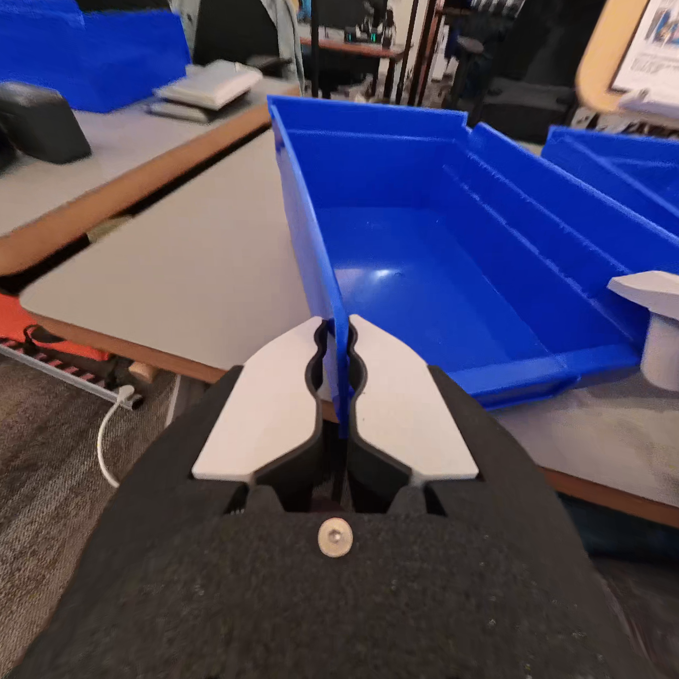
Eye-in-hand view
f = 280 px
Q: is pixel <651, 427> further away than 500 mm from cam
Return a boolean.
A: false
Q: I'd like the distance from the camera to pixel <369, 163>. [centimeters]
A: It's about 31.3 cm away.
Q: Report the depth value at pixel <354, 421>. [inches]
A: I'd estimate 2.9 in.
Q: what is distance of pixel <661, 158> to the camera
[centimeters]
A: The camera is 36.6 cm from pixel <661, 158>.
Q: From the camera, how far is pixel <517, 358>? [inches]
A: 8.9 in from the camera.
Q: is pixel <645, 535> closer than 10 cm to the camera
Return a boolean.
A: false
